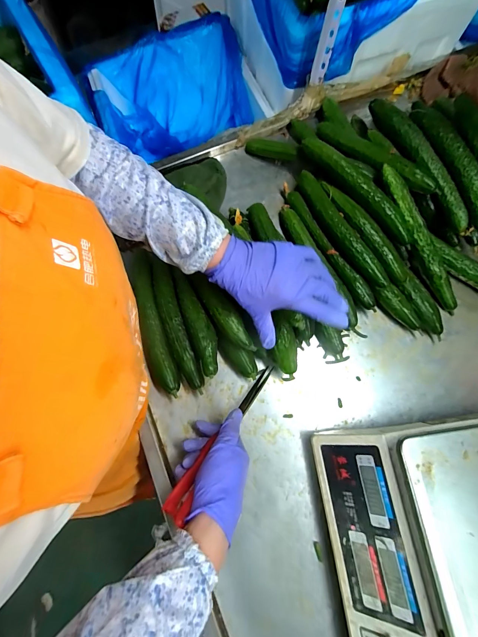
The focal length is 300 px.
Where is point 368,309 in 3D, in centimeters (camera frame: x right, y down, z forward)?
(20.5, -1.7, 48.4)

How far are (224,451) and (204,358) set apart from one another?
121mm

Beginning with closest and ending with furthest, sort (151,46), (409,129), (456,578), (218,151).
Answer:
(456,578) < (409,129) < (218,151) < (151,46)

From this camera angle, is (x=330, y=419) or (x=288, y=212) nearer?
(x=330, y=419)

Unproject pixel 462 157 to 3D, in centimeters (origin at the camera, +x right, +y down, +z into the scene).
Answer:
(33.7, -24.4, 45.3)

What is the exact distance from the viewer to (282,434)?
0.462m

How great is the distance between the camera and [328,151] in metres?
0.481

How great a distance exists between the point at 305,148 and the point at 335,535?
0.577 m

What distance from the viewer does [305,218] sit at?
1.698 feet

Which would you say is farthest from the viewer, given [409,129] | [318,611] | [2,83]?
[409,129]

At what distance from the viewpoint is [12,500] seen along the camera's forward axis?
0.153 metres

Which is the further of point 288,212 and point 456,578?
point 288,212

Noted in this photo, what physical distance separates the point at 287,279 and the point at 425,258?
0.899 feet

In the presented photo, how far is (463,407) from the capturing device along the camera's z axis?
0.473 metres

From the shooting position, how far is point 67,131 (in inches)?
10.36

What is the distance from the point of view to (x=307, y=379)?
18.92 inches

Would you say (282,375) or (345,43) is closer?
(282,375)

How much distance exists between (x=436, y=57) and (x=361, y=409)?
742mm

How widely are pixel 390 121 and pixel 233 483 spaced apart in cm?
59.5

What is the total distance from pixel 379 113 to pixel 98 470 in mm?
639

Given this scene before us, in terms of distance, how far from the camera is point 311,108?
583mm

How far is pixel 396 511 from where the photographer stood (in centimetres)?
36.0

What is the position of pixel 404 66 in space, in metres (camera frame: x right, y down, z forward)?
(0.340, -0.523, 0.605)
